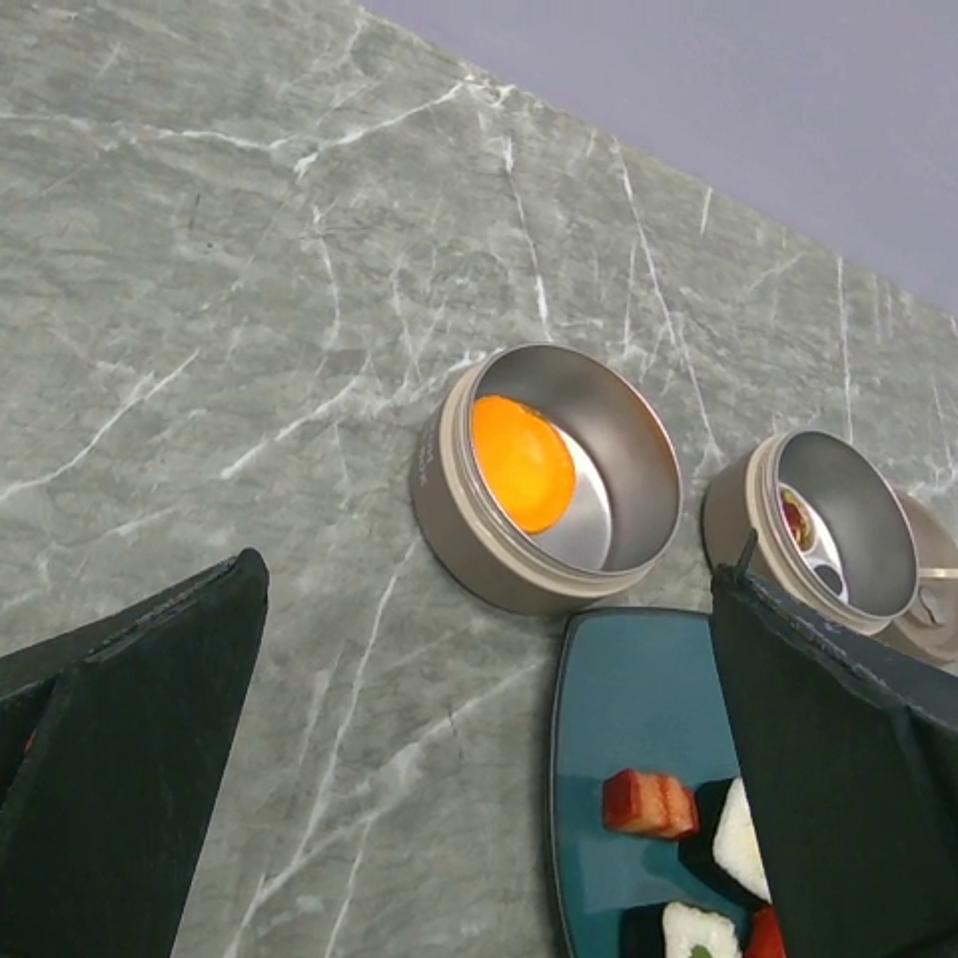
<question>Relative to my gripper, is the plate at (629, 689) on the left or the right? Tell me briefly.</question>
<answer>Right.</answer>
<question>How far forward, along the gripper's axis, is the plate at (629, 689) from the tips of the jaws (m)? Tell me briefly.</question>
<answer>Looks like 0.066 meters.</answer>
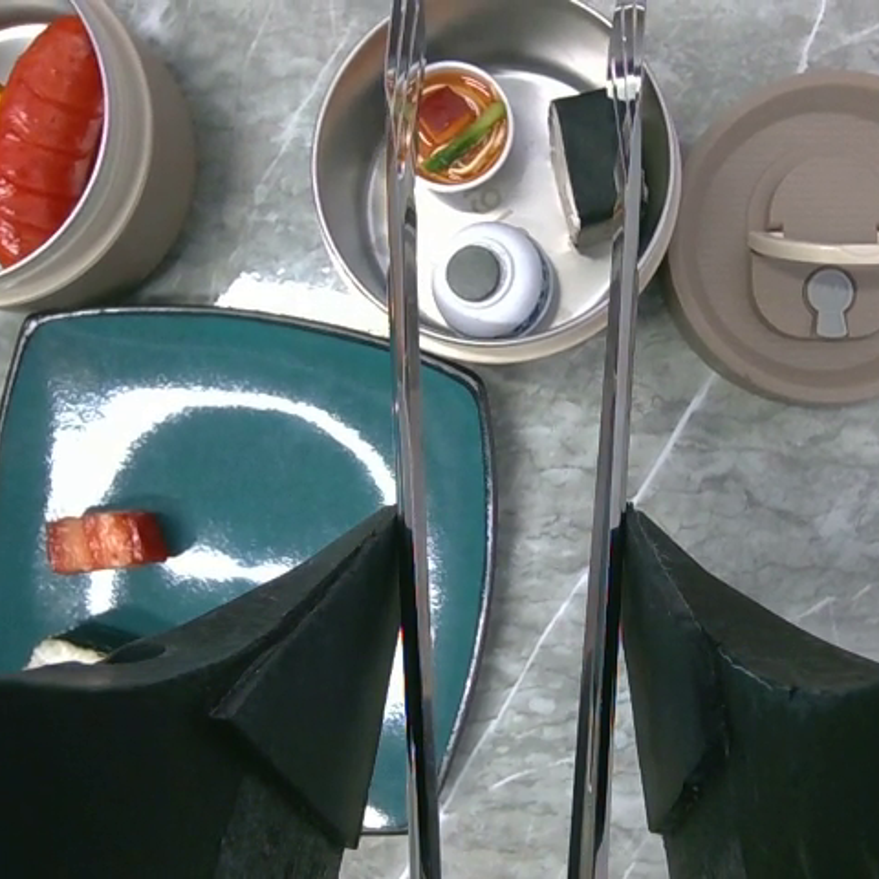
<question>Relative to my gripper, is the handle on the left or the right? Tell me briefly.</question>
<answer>Right.</answer>
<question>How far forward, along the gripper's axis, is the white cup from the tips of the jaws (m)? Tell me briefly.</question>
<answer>Looks like 0.106 meters.</answer>
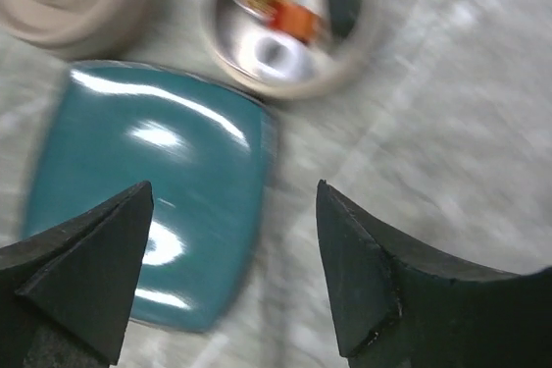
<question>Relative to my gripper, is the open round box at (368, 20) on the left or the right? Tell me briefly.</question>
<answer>Right.</answer>
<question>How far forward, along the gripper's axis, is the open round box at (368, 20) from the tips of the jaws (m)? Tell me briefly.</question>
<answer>Looks like 0.131 meters.</answer>
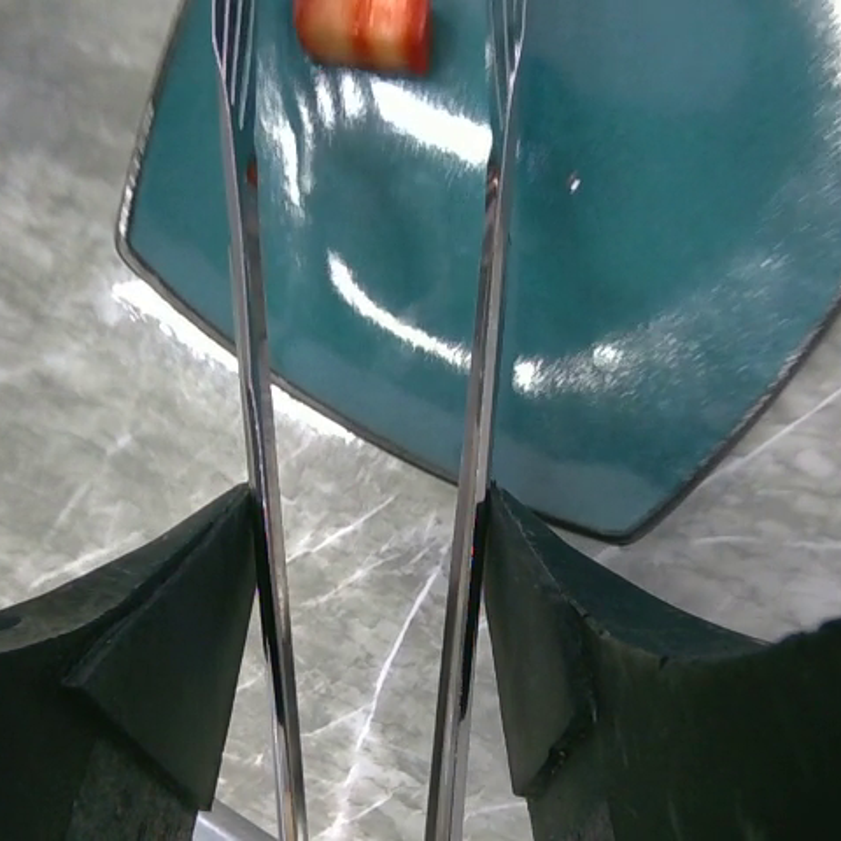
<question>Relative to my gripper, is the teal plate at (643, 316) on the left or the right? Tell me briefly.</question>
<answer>Right.</answer>
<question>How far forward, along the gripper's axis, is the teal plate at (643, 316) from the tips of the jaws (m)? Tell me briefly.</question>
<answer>Looks like 0.054 meters.</answer>
